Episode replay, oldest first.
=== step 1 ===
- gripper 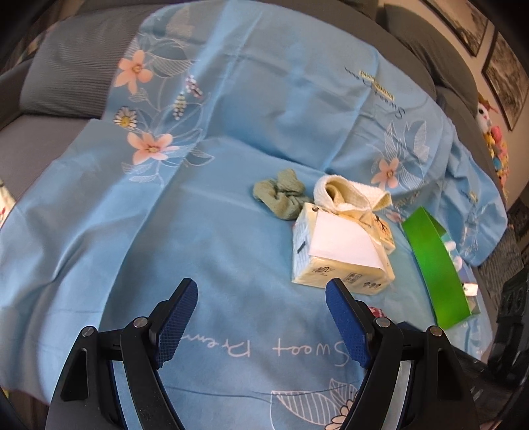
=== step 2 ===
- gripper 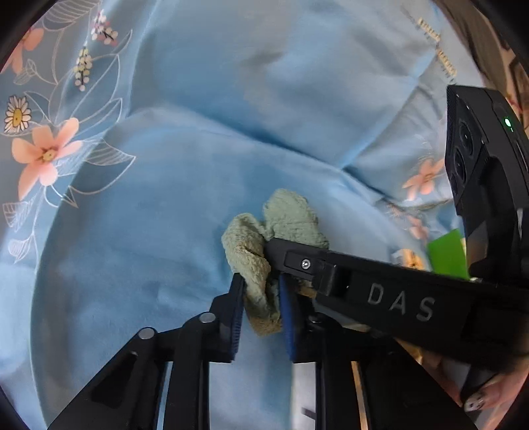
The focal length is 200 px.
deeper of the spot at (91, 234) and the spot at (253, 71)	spot at (253, 71)
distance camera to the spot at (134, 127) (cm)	16
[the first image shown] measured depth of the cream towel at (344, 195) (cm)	25
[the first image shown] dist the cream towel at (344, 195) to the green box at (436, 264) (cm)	26
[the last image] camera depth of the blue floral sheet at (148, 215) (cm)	13
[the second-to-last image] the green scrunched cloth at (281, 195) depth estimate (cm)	27
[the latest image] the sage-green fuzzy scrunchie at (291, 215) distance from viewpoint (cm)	13
